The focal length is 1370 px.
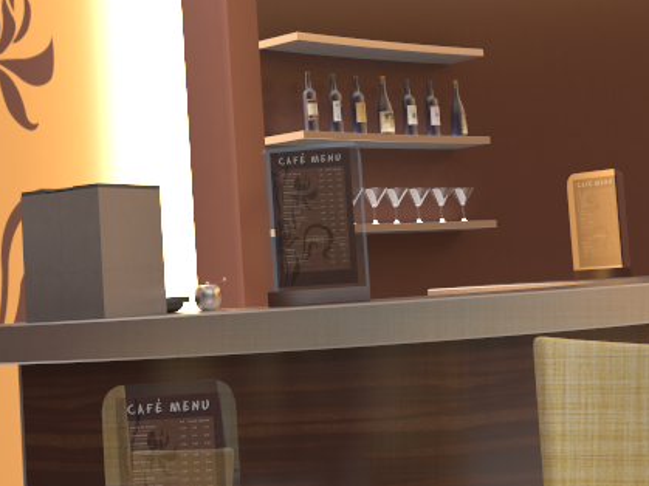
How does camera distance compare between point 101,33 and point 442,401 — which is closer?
point 442,401

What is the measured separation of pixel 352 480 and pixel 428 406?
0.82 feet

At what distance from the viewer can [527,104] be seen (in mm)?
7405

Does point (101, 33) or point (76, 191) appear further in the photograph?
point (101, 33)

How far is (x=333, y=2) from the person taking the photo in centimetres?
663

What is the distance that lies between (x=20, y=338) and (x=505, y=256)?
4200mm

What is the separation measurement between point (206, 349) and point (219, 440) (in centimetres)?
110

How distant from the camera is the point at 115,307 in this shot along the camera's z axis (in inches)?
137

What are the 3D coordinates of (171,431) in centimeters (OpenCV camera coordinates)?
(-24, 29, 215)

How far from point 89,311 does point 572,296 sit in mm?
1198

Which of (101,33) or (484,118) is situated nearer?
(101,33)

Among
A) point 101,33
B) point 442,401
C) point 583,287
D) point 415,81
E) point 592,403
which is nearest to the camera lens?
point 592,403

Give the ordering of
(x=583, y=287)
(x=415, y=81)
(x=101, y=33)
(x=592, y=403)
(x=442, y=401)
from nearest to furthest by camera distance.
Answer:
(x=592, y=403) → (x=442, y=401) → (x=583, y=287) → (x=101, y=33) → (x=415, y=81)

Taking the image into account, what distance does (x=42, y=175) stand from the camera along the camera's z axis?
242 inches

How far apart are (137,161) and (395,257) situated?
1.35m

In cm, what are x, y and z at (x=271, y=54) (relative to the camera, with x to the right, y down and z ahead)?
(-24, -87, 632)

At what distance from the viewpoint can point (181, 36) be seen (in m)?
6.99

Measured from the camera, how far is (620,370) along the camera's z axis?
8.98ft

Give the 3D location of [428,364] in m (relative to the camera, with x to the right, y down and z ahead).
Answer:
(0.25, 0.29, 3.29)

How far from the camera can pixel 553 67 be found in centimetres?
752

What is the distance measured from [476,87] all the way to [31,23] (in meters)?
2.38

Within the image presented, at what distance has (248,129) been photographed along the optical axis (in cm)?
632

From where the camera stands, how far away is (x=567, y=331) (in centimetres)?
341
